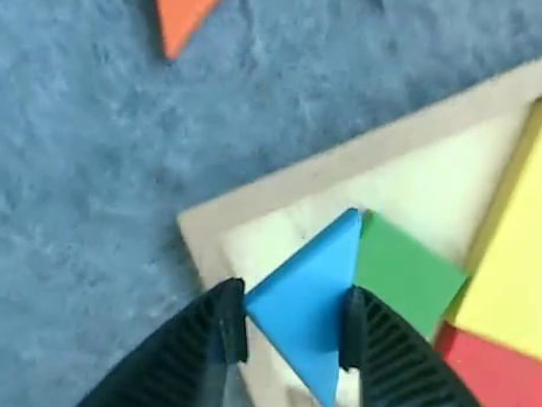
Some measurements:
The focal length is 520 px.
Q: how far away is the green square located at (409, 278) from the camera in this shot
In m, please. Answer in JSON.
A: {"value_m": 0.148}
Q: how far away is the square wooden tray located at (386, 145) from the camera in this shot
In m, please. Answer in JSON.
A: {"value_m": 0.145}
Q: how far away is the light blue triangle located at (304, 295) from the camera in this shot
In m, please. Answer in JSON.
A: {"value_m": 0.123}
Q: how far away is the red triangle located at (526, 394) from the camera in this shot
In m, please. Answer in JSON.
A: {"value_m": 0.155}
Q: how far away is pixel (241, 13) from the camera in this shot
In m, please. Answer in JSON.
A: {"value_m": 0.146}
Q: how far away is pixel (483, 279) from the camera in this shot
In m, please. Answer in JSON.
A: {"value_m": 0.149}
